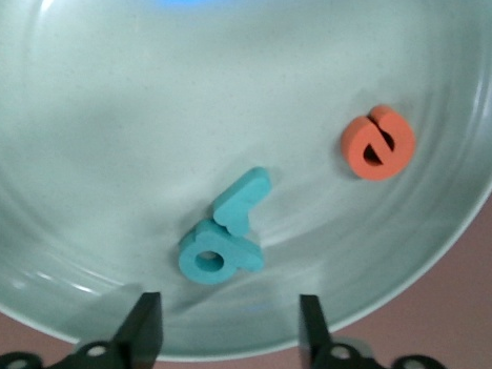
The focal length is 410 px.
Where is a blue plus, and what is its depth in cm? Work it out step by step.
Pixel: (233, 203)
Edges: (225, 227), (257, 167)
Size in the image = sqrt((257 - 225)^2 + (227 - 167)^2) = 68 px
Actual size ≈ 2.7 cm
Depth = focal length * actual size / size in the image = 410 * 2.7 / 68 = 16.3 cm
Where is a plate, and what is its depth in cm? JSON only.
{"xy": [117, 63], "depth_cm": 13.1}
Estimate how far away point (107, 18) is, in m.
0.125
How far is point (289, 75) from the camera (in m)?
0.140
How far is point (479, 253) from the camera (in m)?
0.192
